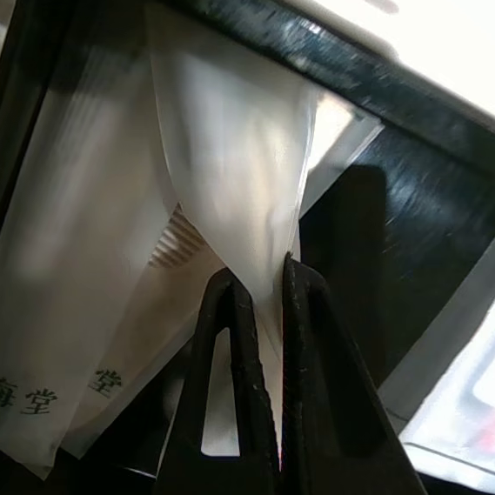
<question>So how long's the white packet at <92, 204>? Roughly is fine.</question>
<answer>0.11 m</answer>
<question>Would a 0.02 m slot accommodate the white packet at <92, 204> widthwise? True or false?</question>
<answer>false</answer>
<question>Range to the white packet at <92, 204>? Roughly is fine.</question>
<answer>0.14 m</answer>
